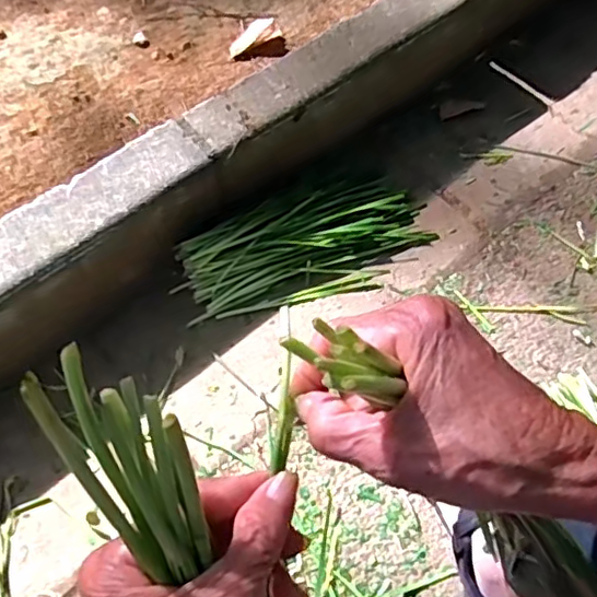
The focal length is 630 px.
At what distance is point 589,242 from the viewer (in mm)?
847

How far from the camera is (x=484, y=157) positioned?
35.65 inches

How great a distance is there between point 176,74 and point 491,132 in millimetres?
486

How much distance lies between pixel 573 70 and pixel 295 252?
54.8cm

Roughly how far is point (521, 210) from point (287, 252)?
0.340 meters

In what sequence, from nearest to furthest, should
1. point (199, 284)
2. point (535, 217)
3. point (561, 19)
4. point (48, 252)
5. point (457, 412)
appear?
point (457, 412), point (48, 252), point (199, 284), point (535, 217), point (561, 19)

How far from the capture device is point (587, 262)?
832 mm

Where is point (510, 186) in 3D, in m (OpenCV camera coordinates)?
(0.300, -0.159, 0.887)

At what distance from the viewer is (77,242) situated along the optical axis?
0.689m

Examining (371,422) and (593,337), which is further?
(593,337)

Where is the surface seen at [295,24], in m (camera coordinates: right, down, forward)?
(-0.004, -0.442, 1.010)

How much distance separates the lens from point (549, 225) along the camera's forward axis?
2.819 feet

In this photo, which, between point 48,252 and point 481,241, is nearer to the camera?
point 48,252

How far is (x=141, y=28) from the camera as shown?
1002mm

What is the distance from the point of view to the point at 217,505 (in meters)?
0.239

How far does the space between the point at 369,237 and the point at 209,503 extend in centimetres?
62.3

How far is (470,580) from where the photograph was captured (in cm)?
59.1

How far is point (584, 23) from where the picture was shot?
3.209 ft

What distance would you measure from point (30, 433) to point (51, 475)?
5.4 cm

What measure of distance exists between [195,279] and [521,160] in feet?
1.646

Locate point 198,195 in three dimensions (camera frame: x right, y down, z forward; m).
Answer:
(-0.121, -0.125, 0.758)

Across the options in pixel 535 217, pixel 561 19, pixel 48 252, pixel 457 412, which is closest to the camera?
pixel 457 412

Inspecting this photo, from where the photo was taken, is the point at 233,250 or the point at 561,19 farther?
the point at 561,19
